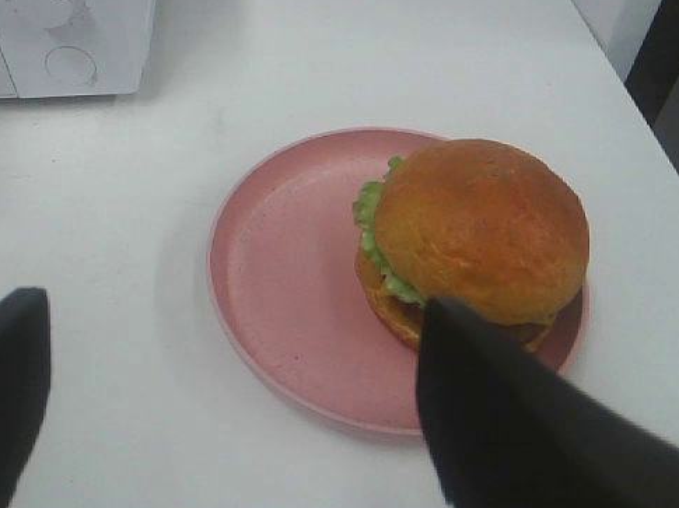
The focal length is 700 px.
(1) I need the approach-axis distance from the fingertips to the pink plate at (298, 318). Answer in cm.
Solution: approx. 23.6 cm
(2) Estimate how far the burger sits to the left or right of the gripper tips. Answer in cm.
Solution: 11.0 cm right
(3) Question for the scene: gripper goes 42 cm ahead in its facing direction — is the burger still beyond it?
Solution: no
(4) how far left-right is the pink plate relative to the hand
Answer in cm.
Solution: 3.7 cm right
